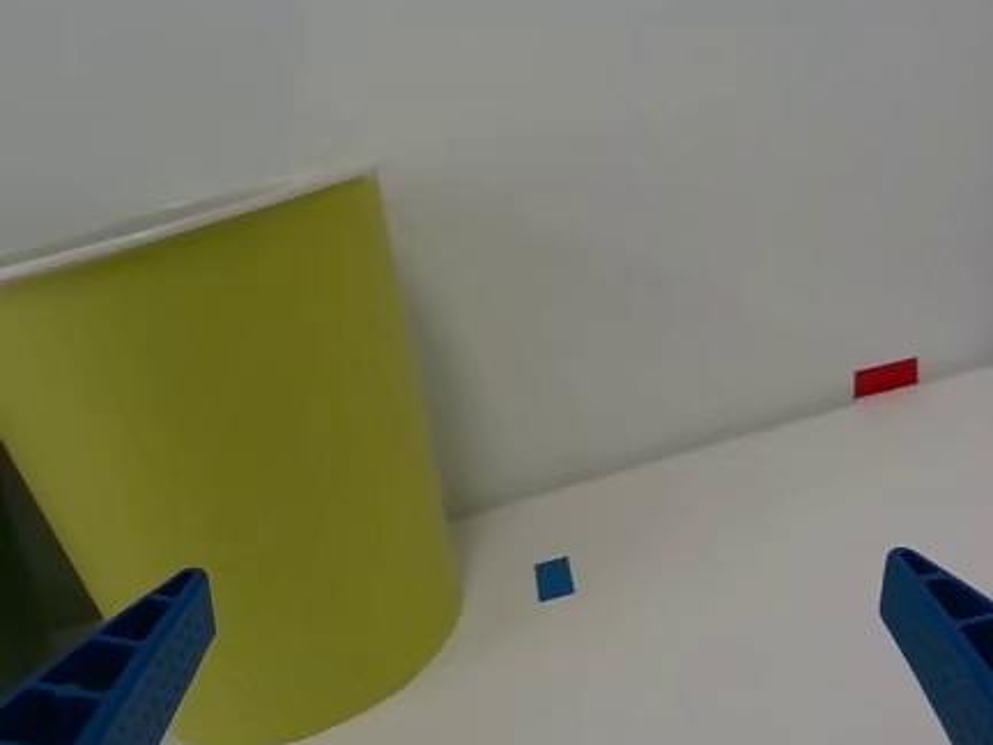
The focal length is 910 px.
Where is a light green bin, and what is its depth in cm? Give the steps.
Location: (231, 484)
Opposite edges: (44, 515), (429, 432)
Apparent size = sqrt((429 - 44)**2 + (515 - 432)**2) = 394 px
Real size ~ 16.8 cm
Distance from the camera = focal length * real size / apparent size = 910 * 16.8 / 394 = 38.8 cm
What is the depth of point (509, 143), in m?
0.508
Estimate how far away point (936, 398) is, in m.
0.561
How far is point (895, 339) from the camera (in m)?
0.582
